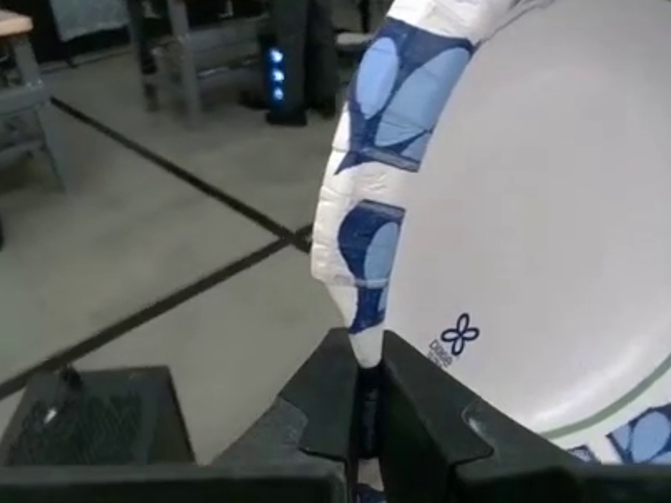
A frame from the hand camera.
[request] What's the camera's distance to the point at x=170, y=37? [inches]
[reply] 108.5 inches
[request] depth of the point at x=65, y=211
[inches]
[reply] 90.4 inches
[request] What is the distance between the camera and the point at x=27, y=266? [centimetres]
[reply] 198.3 centimetres
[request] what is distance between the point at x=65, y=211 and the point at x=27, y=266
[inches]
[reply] 15.3 inches
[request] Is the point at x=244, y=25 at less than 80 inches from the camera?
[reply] nope
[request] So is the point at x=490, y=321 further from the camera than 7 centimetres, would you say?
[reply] yep
